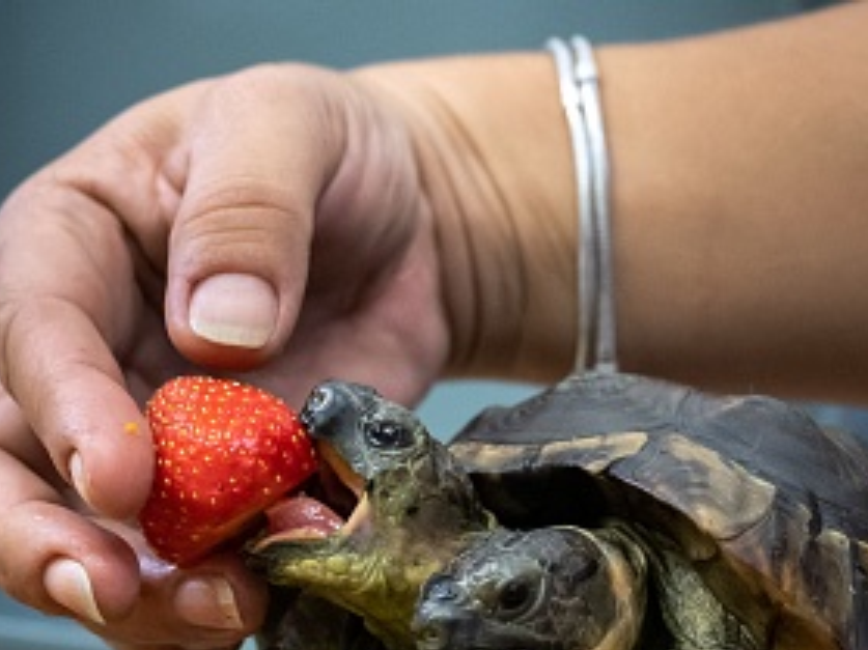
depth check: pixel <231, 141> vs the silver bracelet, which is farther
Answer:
silver bracelet
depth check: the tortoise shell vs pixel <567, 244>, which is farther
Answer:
pixel <567, 244>
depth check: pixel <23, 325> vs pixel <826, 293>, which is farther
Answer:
pixel <826, 293>
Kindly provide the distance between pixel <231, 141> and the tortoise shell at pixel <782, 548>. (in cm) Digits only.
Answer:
14.0
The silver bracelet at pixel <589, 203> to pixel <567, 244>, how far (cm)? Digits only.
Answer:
1.0
